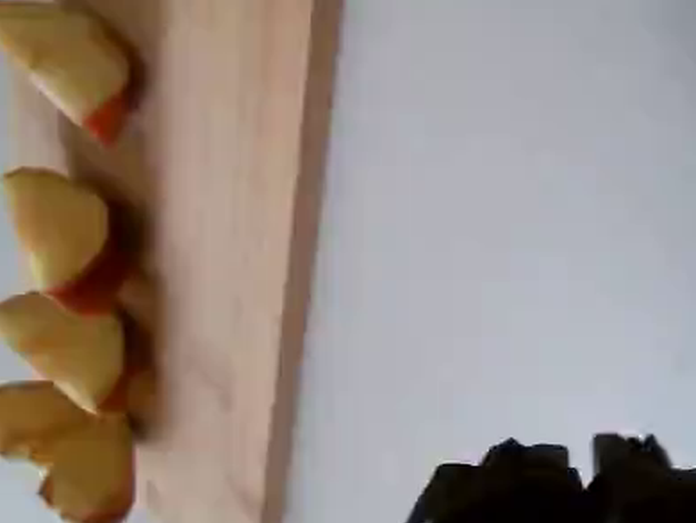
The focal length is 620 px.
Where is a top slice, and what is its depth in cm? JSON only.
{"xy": [56, 52], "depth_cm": 18.1}
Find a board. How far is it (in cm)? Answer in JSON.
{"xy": [241, 95], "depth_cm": 16.7}
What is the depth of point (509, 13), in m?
0.127
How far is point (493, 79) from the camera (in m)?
0.133
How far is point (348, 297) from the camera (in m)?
0.175
